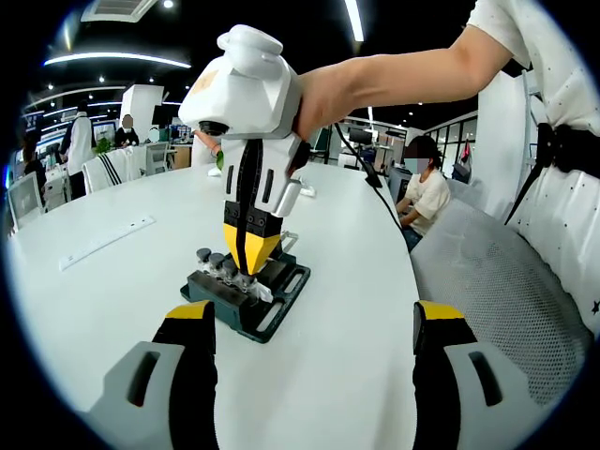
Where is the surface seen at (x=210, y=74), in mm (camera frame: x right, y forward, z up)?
(-63, 89, 93)

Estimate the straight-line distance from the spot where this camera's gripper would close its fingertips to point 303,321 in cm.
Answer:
11.7

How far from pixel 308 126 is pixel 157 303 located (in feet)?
0.881

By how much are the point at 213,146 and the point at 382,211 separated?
1.174m

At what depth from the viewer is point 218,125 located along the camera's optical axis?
0.358ft

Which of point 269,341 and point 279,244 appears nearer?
point 269,341

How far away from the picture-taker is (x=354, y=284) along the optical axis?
0.292 m

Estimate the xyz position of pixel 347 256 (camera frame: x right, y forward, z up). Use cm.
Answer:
(7.2, 37.0, -6.9)

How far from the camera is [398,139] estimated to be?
4.888m

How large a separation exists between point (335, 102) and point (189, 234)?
1.182ft

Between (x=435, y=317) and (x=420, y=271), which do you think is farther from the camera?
(x=420, y=271)

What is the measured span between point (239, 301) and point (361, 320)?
0.151 m

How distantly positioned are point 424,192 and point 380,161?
3979 millimetres

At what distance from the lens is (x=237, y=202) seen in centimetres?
16.9

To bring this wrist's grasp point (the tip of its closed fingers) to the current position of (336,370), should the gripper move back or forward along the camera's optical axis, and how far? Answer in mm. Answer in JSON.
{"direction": "forward", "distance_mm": 38}

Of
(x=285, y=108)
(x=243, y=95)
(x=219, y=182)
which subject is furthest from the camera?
(x=219, y=182)

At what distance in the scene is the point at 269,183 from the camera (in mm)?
152

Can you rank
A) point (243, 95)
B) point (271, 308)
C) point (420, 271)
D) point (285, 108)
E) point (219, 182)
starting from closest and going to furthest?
point (243, 95) → point (285, 108) → point (271, 308) → point (420, 271) → point (219, 182)

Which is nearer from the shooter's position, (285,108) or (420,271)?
(285,108)

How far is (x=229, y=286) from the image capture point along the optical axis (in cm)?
19.0

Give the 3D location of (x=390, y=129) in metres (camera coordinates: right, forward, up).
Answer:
(2.426, 5.172, 2.715)

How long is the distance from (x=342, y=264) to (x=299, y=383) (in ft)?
0.742

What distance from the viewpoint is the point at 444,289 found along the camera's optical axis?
10.10 inches

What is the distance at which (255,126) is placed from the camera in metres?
0.117

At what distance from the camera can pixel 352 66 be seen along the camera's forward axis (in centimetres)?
13.1

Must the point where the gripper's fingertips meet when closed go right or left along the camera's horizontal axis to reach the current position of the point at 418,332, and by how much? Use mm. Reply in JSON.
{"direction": "right", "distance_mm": 50}

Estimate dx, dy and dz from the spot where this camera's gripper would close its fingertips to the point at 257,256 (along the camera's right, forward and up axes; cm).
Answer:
(-4.9, 5.0, 2.7)
